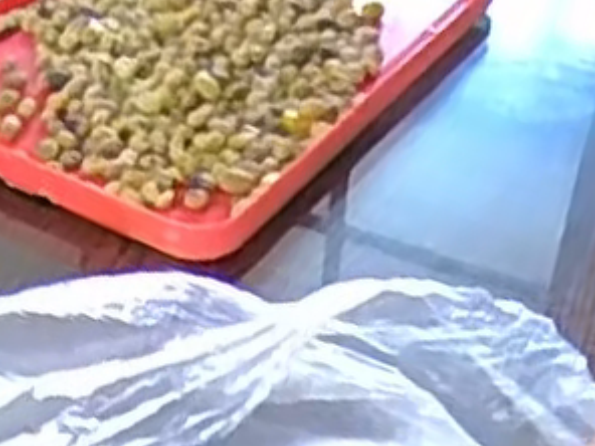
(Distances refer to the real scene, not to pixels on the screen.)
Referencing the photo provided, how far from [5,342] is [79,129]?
208 millimetres

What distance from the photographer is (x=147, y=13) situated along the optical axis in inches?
17.40

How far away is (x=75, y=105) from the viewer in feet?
1.303

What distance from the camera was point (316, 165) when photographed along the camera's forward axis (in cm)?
38.7

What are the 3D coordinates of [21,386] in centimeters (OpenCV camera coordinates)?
(-4.0, 2.4, 18.4)

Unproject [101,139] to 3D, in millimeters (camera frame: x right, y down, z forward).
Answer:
(-59, -25, 383)

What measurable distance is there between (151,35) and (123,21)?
15 mm

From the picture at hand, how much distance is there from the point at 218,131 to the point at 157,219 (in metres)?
0.046

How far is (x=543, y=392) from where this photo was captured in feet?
0.848

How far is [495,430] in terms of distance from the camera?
257 millimetres

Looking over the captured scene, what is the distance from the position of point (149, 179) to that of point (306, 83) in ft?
0.238

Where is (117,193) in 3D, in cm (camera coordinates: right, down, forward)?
(-5.2, -0.8, 36.8)

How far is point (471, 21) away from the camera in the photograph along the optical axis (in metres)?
0.470

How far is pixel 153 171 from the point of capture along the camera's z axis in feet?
1.222

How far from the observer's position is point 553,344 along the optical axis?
26.0 cm

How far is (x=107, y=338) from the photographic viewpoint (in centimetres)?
20.2

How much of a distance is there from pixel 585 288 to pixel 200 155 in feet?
0.380

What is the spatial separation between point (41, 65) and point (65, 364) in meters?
0.238
